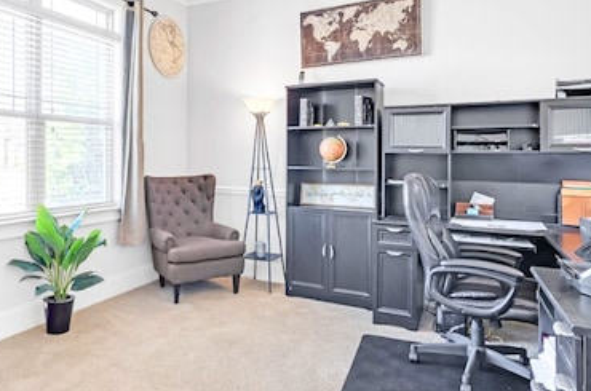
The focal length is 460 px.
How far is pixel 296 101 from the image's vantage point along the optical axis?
4.26 metres

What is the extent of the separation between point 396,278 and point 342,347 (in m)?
0.76

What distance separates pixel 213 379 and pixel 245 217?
227cm

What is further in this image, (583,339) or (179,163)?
(179,163)

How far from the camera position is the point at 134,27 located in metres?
3.83

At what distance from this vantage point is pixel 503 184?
12.6 ft

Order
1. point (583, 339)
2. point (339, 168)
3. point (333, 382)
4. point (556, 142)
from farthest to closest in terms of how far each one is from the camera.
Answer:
point (339, 168) → point (556, 142) → point (333, 382) → point (583, 339)

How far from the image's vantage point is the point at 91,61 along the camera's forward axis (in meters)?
3.59

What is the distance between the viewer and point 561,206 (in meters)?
3.48

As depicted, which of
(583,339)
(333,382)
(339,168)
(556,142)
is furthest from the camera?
(339,168)

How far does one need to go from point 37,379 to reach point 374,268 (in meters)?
2.40

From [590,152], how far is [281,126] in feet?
7.64

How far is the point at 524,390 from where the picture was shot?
2.68 meters

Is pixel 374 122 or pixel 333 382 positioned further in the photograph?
pixel 374 122

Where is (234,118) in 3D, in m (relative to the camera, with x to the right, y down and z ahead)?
(-0.64, -0.78, 4.63)

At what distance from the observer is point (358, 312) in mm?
3850

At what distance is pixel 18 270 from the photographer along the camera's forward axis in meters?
2.98

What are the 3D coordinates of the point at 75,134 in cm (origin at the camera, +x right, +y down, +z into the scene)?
(-178, -49, 349)

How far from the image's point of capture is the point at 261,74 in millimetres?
4536

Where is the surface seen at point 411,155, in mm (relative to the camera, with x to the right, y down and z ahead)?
(934, -345, 4088)

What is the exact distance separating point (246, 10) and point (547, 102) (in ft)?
8.94

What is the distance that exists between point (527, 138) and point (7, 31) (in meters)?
3.83

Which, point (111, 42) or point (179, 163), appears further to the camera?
point (179, 163)
